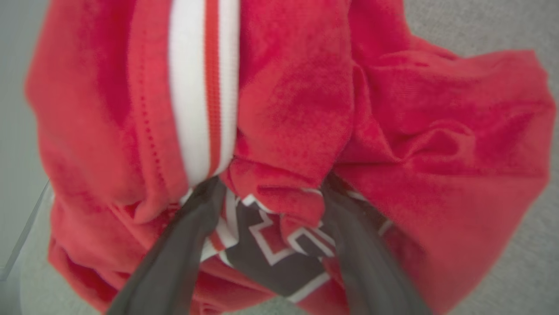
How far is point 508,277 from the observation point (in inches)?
3.69

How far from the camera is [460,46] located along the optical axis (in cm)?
10.4

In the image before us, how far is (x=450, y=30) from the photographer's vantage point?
0.347 ft

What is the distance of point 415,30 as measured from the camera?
0.11 m

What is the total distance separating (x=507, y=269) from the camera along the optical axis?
0.09 meters

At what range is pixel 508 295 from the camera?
9.3 cm

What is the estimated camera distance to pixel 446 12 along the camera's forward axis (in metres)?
0.11

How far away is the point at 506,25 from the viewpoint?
10.3 cm
